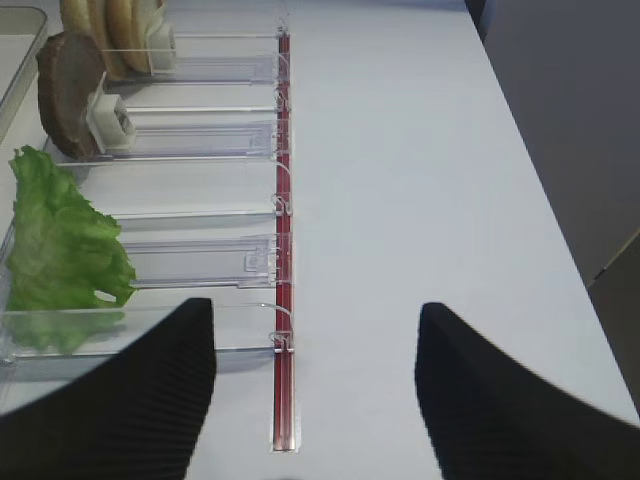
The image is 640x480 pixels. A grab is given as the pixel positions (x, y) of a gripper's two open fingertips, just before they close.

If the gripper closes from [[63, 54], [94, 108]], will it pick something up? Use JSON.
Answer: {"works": true}

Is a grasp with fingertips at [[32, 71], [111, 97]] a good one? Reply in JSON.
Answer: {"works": true}

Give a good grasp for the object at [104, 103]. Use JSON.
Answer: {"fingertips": [[14, 97], [123, 70]]}

